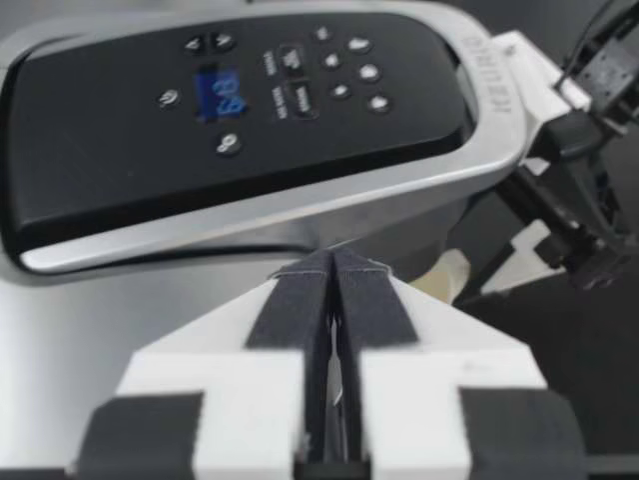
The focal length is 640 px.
larger camera distance the control panel at (249,101) or the spot at pixel (445,400): control panel at (249,101)
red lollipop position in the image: red lollipop not found
